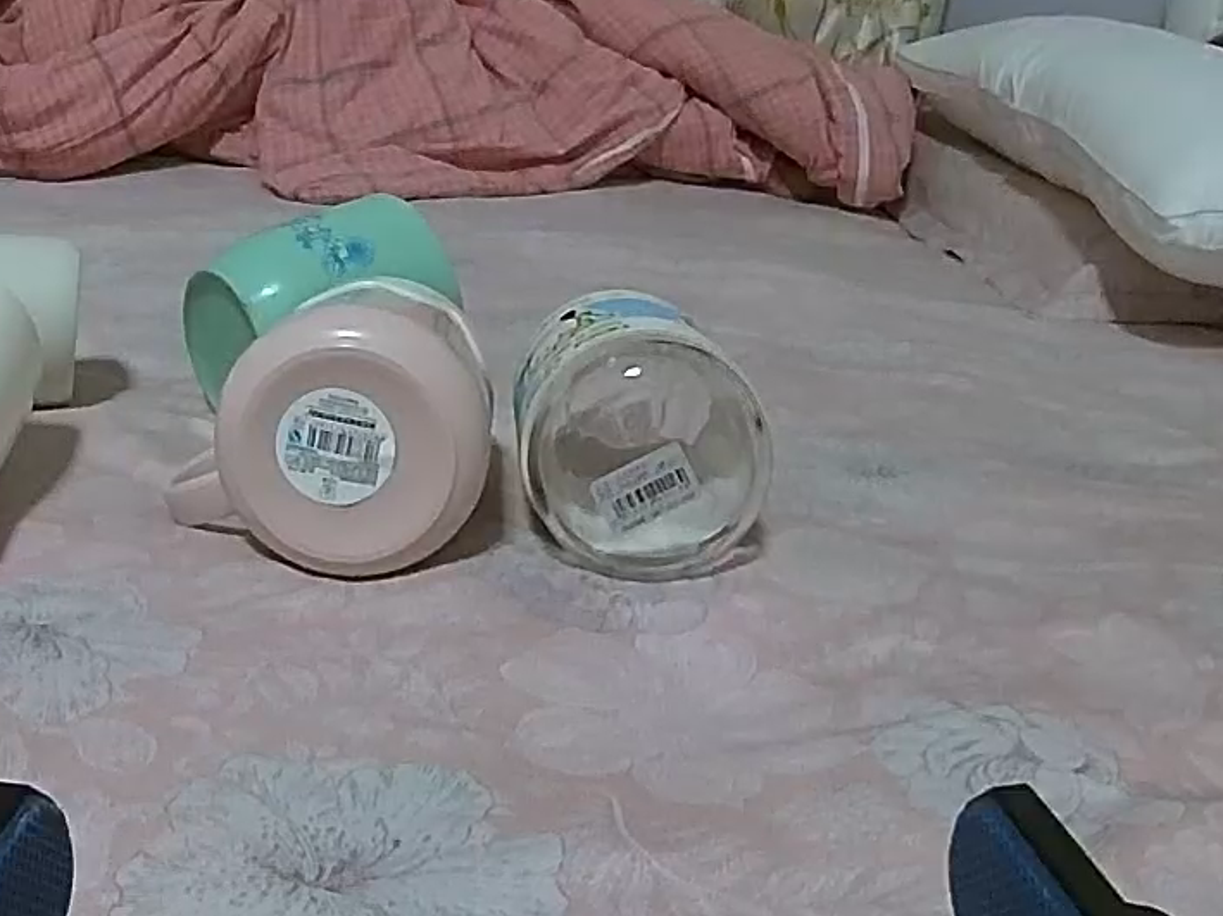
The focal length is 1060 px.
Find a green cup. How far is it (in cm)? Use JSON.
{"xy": [306, 256], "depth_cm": 39.7}
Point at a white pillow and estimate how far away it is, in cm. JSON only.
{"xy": [1216, 163], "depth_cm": 65.1}
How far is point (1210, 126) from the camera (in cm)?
67.1
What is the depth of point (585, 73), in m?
1.05
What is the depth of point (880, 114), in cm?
108.7
